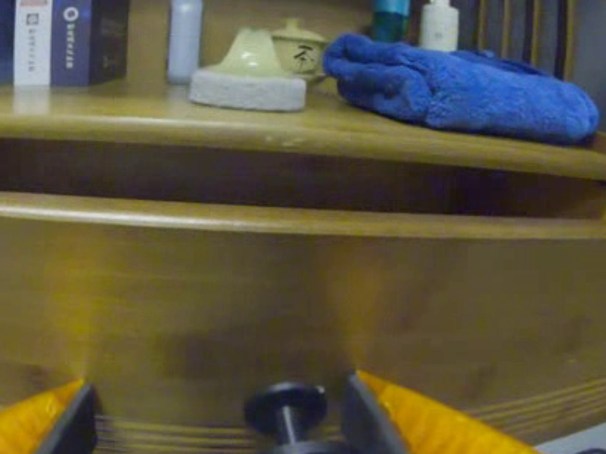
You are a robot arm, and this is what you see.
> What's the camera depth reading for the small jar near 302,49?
About 425 millimeters
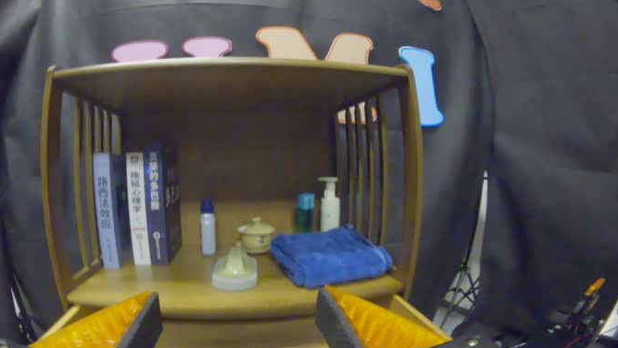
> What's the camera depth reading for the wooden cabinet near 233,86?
About 493 millimeters
